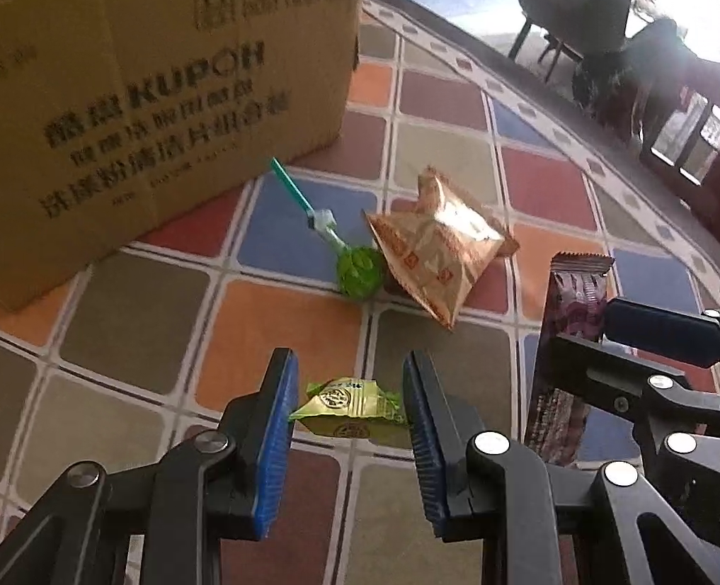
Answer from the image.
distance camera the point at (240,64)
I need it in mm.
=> Depth: 168 millimeters.
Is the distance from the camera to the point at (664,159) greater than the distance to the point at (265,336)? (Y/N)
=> Y
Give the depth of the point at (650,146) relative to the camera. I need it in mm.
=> Maybe 496 millimeters.
